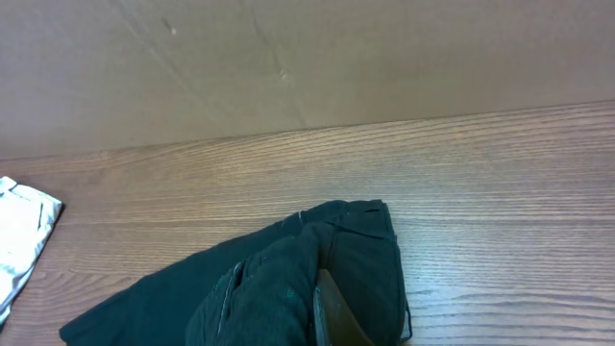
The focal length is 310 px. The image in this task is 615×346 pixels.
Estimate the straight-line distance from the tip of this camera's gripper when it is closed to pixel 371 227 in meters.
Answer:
0.324

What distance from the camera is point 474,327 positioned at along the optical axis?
34.5 cm

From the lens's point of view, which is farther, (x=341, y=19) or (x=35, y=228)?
(x=35, y=228)

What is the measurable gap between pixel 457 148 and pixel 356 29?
0.230 metres

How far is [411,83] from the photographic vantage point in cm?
42.3

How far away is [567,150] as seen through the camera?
40.7cm

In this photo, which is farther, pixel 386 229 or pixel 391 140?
pixel 391 140

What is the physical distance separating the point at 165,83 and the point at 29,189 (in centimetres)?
42.9

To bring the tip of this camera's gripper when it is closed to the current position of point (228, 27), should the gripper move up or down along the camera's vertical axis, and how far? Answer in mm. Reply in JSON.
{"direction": "up", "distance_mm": 203}

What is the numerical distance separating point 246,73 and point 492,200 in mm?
368

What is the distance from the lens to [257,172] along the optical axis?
1.733 ft

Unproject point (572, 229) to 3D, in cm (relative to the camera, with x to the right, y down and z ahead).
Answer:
(31.5, 6.8, 36.3)

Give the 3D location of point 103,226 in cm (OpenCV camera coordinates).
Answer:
(-36.8, 10.0, 56.5)

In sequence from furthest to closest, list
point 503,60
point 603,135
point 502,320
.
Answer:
point 603,135 → point 503,60 → point 502,320

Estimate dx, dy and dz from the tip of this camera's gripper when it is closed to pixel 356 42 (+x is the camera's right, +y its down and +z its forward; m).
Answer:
(0.062, -0.188, 0.275)

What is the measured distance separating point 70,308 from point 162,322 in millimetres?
228

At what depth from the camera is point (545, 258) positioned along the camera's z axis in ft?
1.171

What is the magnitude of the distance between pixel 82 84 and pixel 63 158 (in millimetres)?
323

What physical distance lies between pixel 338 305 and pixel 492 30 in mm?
387

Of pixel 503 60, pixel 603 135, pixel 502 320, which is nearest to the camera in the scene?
pixel 502 320

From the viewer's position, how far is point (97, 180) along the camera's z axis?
629mm

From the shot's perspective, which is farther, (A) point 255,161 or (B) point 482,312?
(A) point 255,161

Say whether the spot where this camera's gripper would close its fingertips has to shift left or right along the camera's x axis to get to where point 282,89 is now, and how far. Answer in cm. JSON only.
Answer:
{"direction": "left", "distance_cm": 3.3}

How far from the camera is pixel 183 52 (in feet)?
1.310

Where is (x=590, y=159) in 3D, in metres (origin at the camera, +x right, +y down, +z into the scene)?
(0.366, -0.016, 0.395)

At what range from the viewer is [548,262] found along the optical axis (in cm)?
35.4

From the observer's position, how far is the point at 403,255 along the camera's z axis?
0.401m
